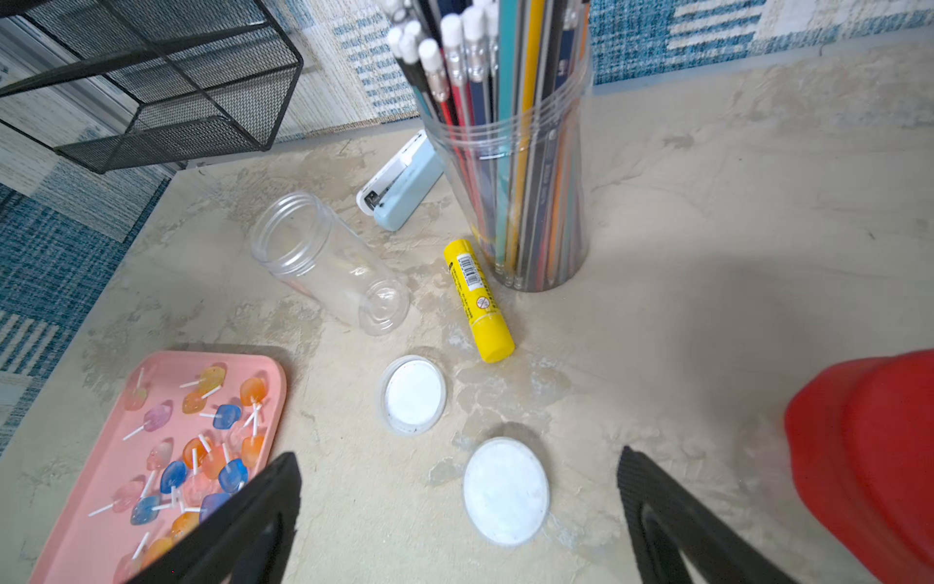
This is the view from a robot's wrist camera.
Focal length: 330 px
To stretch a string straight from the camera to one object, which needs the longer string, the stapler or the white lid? the stapler
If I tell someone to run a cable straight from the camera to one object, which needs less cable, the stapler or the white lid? the white lid
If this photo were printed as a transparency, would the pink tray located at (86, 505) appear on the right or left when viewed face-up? left
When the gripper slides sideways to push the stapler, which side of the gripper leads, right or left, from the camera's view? left
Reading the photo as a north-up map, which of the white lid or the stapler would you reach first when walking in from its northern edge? the stapler
